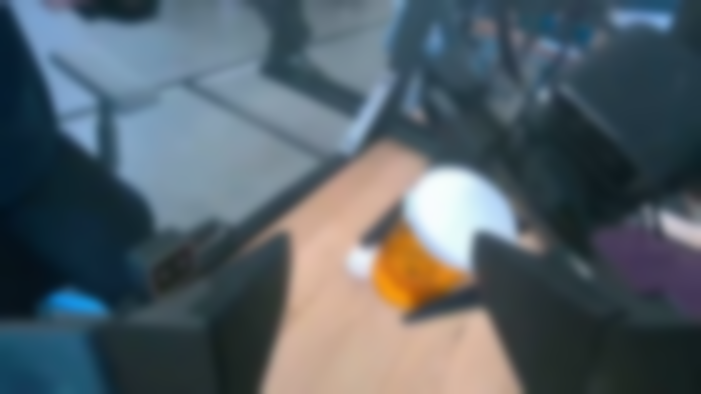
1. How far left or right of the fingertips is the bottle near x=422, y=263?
0.8 inches to the right
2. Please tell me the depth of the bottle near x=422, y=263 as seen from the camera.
about 6.0 inches
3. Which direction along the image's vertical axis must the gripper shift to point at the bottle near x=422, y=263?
down
